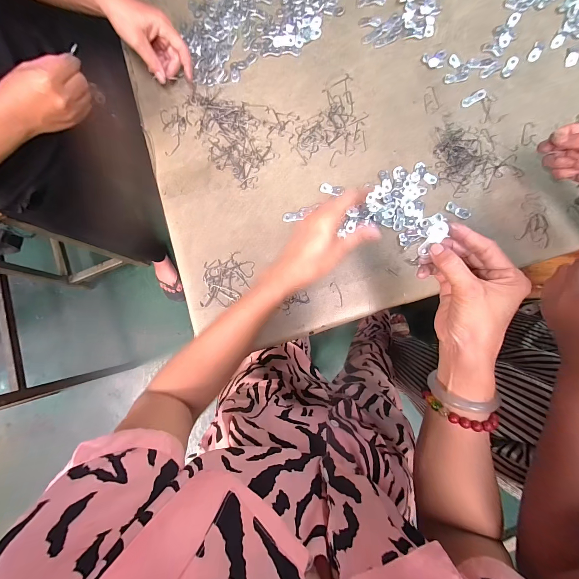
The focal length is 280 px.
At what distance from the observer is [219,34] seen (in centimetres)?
49.3

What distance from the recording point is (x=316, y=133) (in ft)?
1.530

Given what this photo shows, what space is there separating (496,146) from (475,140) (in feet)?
0.110

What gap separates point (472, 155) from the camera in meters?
0.438

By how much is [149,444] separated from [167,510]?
0.065 m

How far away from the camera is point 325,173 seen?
45.7 centimetres

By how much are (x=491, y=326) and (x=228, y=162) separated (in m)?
0.437

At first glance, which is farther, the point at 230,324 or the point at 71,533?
the point at 230,324

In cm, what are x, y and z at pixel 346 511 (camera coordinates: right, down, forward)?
(5.6, 21.6, 27.2)

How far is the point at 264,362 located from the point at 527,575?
0.428 m

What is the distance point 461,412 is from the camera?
27.4 cm

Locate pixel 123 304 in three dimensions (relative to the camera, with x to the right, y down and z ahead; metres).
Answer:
(-0.777, 0.071, 1.301)

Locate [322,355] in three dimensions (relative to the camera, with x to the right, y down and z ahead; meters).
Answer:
(0.145, 0.286, 1.208)

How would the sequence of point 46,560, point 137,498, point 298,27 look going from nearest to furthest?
1. point 46,560
2. point 137,498
3. point 298,27

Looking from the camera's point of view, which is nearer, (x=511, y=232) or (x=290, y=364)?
(x=511, y=232)

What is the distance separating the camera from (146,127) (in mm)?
487

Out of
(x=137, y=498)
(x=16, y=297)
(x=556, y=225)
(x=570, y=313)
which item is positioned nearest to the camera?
(x=137, y=498)

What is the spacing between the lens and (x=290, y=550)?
177mm

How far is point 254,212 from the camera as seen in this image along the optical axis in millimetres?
461

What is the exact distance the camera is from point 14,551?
0.129 metres

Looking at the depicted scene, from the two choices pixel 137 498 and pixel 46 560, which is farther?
pixel 137 498

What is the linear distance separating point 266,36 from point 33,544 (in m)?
0.674

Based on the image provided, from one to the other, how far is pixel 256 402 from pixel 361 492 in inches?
8.42
